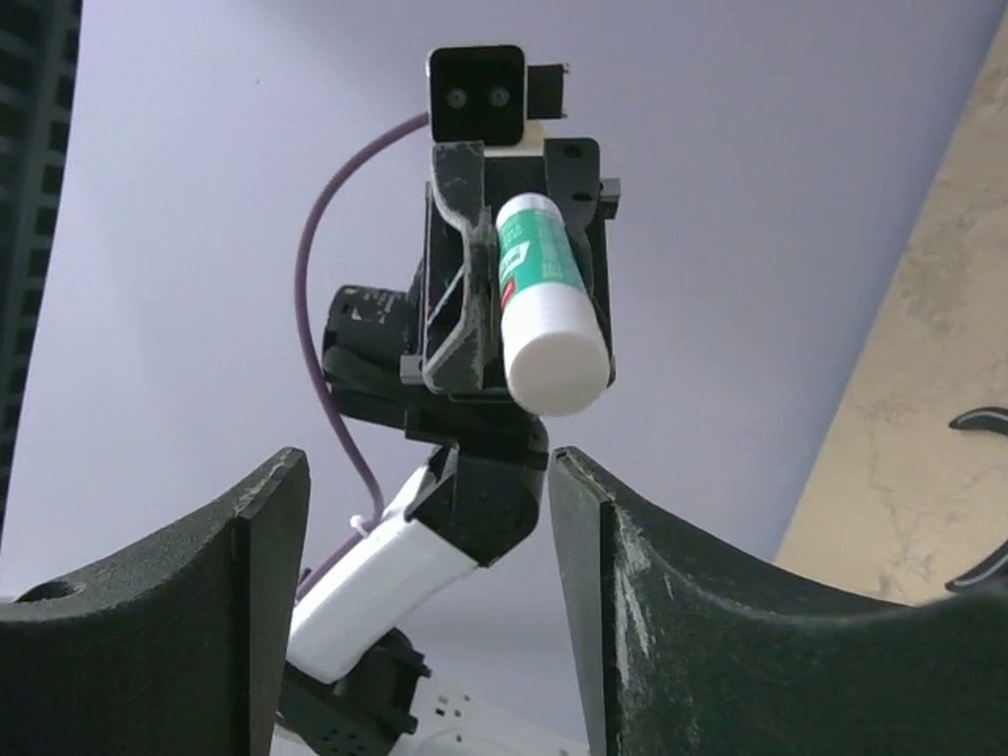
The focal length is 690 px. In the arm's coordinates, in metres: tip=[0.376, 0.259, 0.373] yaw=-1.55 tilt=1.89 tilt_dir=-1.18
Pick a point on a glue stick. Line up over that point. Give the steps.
Glue stick: pixel (555, 353)
Spot straight below the gripper: right of the image
Gap right in the image ≈ 0.029 m, ignoring height (the point only appears left of the landing spot because of the viewpoint)
Gap up in the image ≈ -0.031 m
Image right, in the arm's axes = (cos(yaw), sin(yaw)) = (cos(-1.55), sin(-1.55)) = (0.021, -1.000)
Image up, in the arm's axes = (-sin(yaw), cos(yaw)) = (1.000, 0.021)
Move = gap right · image right + gap up · image up = 0.029 · (0.021, -1.000) + (-0.031) · (1.000, 0.021) = (-0.030, -0.030) m
New position = tip + move = (0.376, 0.259) + (-0.030, -0.030) = (0.346, 0.229) m
Length of the move = √((-0.030)² + (-0.030)²) = 0.042 m
Lined up before the move (within 0.02 m)? 0.042 ≥ 0.02, so no
